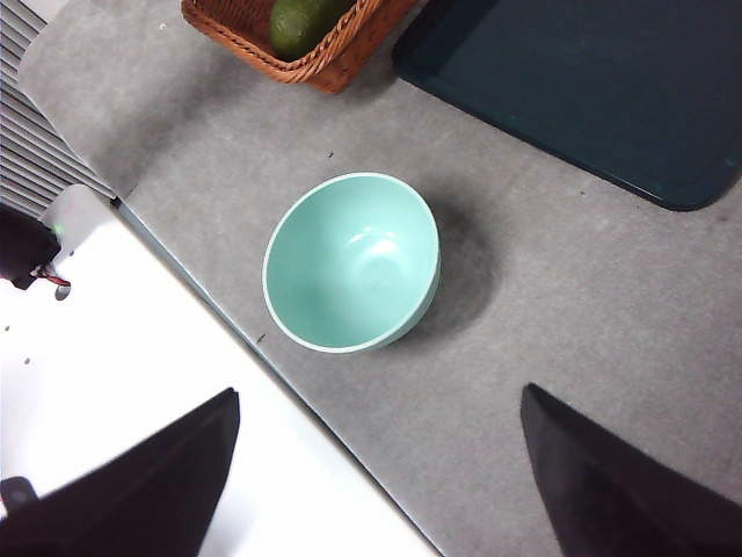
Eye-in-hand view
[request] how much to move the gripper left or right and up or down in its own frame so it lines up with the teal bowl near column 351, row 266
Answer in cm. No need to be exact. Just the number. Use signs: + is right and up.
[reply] (-2, -6)
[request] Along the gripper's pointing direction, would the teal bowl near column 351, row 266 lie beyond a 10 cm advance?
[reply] yes
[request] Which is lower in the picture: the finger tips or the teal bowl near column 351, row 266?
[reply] the finger tips
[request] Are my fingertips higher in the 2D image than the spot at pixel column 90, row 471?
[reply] yes
